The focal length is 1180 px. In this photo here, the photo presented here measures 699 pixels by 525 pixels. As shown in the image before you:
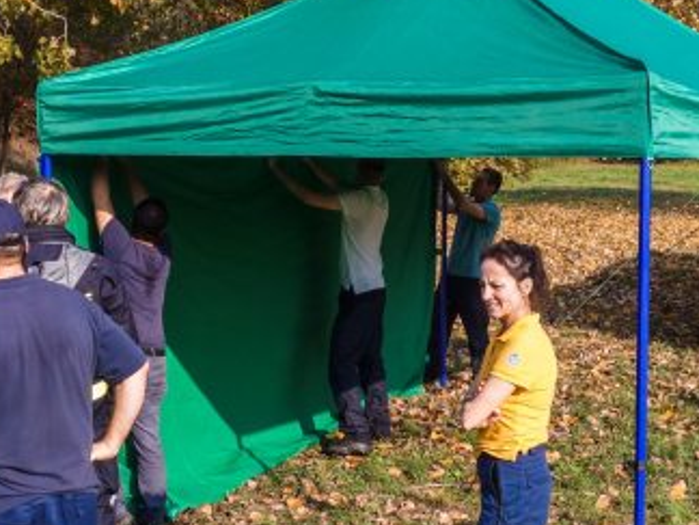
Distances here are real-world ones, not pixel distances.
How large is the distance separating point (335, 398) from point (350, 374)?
22 cm

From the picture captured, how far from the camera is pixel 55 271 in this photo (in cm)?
532

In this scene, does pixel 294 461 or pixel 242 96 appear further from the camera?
pixel 294 461

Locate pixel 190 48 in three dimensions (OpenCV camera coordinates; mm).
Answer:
(-828, -1136, 6618)

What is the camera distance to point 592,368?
1015cm

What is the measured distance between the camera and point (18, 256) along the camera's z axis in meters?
3.92

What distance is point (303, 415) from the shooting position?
8160mm

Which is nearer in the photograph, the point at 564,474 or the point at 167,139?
the point at 167,139

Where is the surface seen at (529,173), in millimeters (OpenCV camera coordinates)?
(4271, -2103, 27897)

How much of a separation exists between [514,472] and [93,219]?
3.22 m

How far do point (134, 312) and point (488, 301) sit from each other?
2.65 m

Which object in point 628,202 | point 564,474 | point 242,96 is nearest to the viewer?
point 242,96

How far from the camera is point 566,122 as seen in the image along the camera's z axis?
195 inches

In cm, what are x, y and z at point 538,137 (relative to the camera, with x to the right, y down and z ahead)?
(80, -53, 500)

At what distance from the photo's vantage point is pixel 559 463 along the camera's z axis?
7.42 m

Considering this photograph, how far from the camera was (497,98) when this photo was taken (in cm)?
511

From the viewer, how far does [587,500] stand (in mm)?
6720

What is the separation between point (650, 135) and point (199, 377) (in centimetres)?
349

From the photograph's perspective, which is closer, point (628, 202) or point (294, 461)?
point (294, 461)

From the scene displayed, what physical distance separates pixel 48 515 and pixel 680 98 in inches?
120

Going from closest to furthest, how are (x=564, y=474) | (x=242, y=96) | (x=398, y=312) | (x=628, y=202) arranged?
(x=242, y=96), (x=564, y=474), (x=398, y=312), (x=628, y=202)

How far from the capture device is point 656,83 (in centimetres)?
480

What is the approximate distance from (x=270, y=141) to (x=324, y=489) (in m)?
2.46
